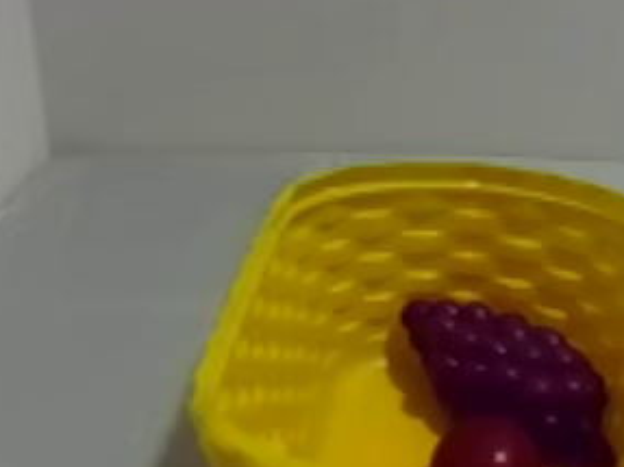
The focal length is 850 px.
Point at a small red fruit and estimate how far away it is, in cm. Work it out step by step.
Pixel: (485, 457)
Edge pixels: (431, 458), (542, 458)
Span in the image = 542 - 431 = 111 px
Physical span ≈ 4.7 cm
Distance = focal length * physical span / span in the image = 850 * 4.7 / 111 = 36.0 cm
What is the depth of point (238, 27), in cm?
64.5
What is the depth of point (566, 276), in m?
0.431
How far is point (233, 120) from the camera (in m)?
0.691
